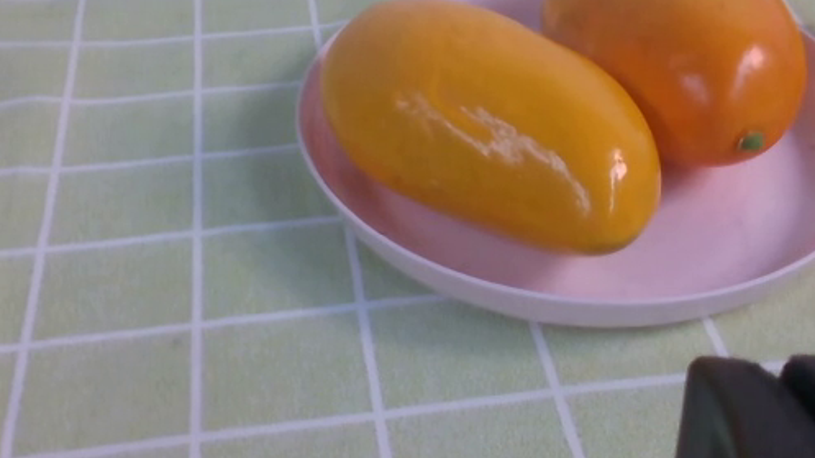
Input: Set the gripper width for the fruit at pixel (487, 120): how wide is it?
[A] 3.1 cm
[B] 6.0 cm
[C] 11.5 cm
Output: B
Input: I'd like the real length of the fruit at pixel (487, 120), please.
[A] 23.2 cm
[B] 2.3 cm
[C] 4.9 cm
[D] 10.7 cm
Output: D
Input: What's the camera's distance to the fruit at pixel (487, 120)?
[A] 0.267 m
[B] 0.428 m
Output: A
